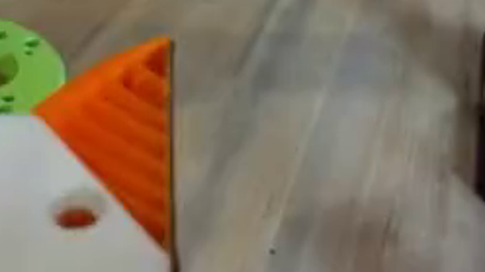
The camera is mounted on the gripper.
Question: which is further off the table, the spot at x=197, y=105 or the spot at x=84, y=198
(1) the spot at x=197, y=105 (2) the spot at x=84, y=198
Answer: (2)

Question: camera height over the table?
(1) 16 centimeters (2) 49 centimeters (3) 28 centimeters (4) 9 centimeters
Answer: (3)

